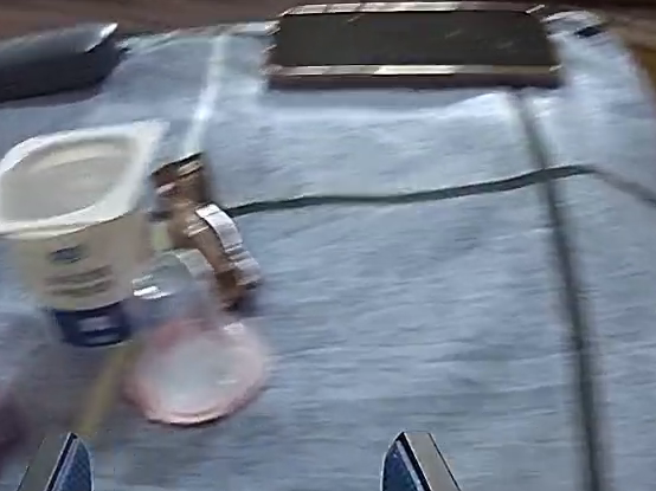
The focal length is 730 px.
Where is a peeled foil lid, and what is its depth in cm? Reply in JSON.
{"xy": [197, 374], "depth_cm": 23.7}
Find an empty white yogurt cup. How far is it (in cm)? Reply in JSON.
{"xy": [74, 233], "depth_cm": 22.4}
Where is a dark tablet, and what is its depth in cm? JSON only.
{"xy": [413, 44], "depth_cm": 36.9}
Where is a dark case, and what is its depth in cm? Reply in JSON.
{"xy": [19, 66], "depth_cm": 41.1}
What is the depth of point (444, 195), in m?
0.28
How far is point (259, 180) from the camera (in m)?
0.31
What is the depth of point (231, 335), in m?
0.24
